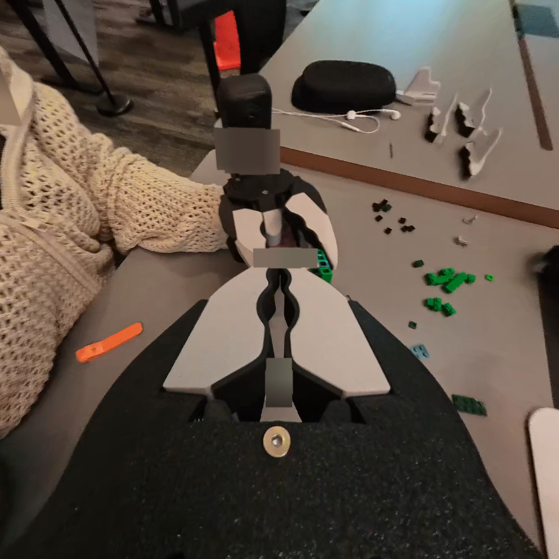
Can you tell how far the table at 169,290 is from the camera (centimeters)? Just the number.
32.5

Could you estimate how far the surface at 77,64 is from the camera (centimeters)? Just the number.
200.8

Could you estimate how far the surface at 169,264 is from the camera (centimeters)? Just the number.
34.3

